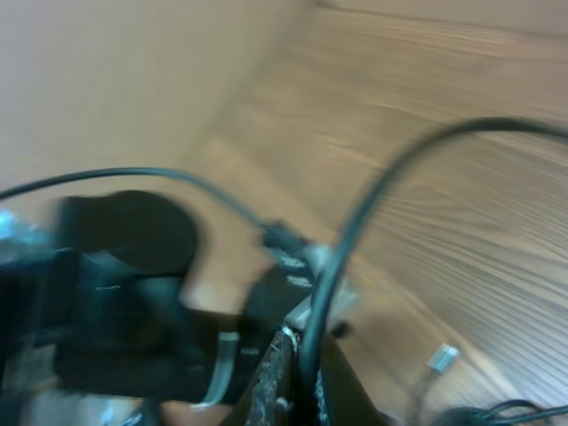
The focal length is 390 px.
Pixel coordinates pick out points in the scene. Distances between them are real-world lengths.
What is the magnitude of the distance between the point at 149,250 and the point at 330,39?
0.731 metres

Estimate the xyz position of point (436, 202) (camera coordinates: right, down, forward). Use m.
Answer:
(0.188, -0.012, 0.461)

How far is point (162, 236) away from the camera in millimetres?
185

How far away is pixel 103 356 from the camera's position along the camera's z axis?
7.96 inches

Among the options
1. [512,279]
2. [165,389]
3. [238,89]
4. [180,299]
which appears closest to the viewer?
[180,299]

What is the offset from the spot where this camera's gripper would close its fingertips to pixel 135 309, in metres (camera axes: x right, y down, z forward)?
(-0.075, 0.010, 0.088)

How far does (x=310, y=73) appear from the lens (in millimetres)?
770

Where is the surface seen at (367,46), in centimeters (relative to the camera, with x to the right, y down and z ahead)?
(15.5, -30.8, 69.7)

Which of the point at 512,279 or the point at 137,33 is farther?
the point at 137,33

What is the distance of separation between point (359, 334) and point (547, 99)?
35.8 cm

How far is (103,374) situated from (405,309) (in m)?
0.317

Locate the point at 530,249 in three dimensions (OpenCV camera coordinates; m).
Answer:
(0.251, 0.037, 0.370)

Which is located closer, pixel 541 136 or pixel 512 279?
pixel 512 279

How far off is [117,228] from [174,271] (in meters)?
0.032

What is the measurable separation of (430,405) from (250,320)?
22.6 cm

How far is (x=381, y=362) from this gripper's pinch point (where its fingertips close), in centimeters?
35.8

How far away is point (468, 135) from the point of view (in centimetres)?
47.8

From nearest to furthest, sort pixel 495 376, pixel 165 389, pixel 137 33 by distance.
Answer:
pixel 165 389 < pixel 495 376 < pixel 137 33

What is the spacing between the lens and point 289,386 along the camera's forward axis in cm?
6.8

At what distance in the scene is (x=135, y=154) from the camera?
0.847 m

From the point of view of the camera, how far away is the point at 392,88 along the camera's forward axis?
60.4 centimetres

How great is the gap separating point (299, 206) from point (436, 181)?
0.704ft

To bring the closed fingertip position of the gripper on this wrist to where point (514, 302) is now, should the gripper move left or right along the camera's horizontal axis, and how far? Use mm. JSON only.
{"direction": "right", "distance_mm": 218}

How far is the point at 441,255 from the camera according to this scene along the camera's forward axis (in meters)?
0.426

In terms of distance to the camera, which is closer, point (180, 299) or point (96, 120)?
point (180, 299)

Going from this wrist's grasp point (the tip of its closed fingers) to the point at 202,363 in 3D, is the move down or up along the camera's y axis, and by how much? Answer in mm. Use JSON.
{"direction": "down", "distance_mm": 53}

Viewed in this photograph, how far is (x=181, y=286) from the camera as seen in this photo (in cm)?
18.5
